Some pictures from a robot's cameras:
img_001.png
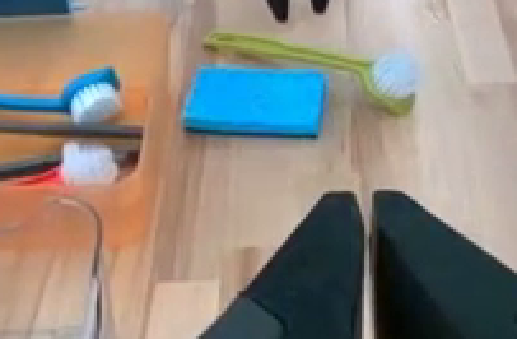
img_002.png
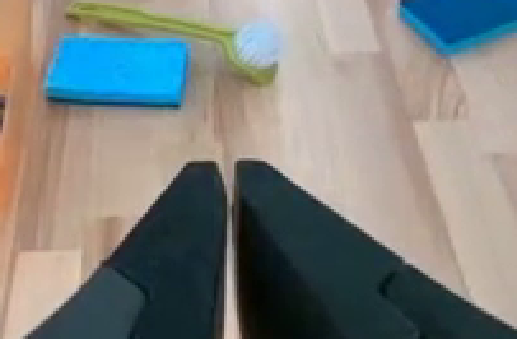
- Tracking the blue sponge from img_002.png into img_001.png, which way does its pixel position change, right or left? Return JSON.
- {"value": "right"}
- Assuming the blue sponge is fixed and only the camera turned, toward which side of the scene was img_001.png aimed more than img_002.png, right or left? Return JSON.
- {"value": "left"}
